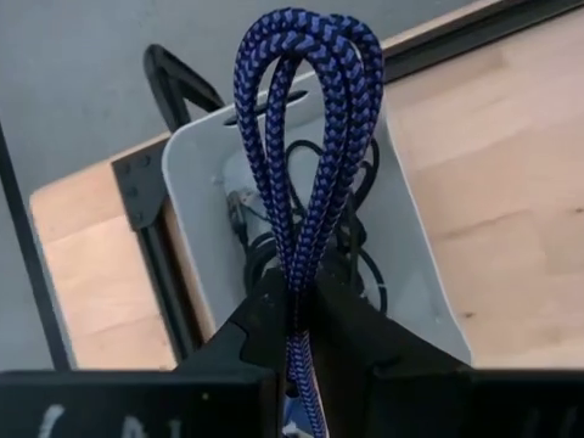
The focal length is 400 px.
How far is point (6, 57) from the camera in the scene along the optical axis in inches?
51.04

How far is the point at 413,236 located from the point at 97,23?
1331mm

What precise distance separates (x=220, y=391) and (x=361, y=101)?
0.198 feet

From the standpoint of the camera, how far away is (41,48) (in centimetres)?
126.5

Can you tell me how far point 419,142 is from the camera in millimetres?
295

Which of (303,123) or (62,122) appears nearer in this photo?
(303,123)

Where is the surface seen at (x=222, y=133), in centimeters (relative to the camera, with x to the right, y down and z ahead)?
(-4.9, -6.0, 27.3)

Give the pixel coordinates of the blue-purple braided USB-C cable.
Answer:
(308,146)

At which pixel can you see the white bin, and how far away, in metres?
[421,260], 0.296 metres

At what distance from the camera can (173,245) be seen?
334mm

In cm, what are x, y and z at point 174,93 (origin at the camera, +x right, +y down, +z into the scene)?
(-9.0, -9.6, 29.5)

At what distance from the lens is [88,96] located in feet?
4.051

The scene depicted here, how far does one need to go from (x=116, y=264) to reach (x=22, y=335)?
1.306 metres

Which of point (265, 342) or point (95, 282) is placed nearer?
point (265, 342)

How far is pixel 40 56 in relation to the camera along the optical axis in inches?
49.92

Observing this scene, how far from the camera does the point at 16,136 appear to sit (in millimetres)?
1301

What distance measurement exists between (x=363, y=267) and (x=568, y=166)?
15.2 centimetres

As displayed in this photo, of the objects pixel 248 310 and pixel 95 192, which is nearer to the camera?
pixel 248 310

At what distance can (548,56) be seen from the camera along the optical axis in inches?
10.92
